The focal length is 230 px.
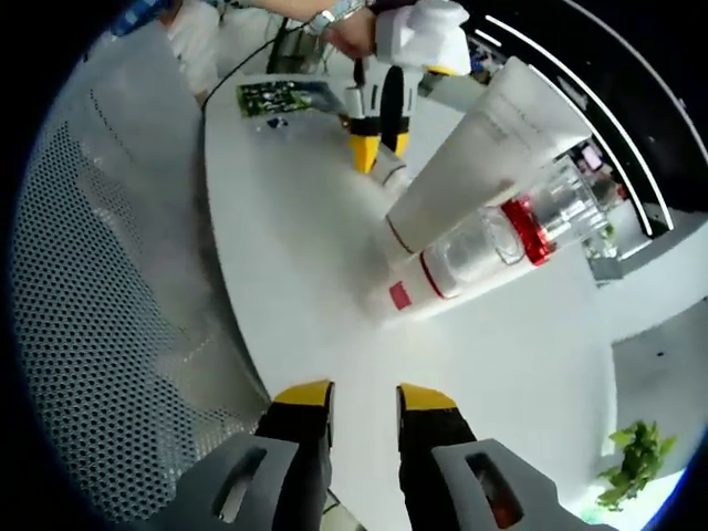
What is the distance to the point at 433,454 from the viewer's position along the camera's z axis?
5.0 centimetres

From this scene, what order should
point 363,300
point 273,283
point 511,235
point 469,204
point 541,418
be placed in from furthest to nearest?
point 541,418 → point 363,300 → point 273,283 → point 469,204 → point 511,235

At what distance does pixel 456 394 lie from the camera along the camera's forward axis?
189 mm

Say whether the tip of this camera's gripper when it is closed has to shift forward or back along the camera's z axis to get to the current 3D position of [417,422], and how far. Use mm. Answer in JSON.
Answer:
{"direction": "back", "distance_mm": 58}

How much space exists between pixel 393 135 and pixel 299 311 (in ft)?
0.689

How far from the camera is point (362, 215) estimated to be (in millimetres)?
220

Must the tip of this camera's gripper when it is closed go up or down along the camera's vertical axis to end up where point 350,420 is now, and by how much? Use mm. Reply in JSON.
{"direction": "down", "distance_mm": 48}

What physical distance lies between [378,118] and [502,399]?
0.331 m

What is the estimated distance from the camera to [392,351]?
0.589ft

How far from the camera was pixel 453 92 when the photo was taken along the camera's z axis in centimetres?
197.9

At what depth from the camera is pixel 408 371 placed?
0.587 ft

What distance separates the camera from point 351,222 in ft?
0.694

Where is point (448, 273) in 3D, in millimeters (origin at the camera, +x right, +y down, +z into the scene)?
(38, -1, 106)

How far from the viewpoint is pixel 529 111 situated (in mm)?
77

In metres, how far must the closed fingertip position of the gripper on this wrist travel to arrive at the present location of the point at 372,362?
0.044

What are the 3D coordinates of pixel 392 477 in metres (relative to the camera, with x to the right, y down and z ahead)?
(0.020, 0.160, 0.135)

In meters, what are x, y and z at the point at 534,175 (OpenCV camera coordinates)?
(0.088, -0.053, 0.091)

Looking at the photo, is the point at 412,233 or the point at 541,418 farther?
the point at 541,418

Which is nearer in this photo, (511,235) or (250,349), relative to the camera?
(511,235)

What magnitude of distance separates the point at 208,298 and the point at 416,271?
14.3 cm

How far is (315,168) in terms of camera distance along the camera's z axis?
220 mm

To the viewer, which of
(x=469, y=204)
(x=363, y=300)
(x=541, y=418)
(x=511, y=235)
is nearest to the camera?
(x=511, y=235)

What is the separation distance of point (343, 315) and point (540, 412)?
33.2 centimetres

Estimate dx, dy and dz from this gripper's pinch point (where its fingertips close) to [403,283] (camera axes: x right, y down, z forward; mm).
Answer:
(9, -51, 6)

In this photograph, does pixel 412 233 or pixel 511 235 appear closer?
pixel 511 235

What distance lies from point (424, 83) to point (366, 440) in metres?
4.157

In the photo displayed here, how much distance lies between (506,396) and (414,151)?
0.357 metres
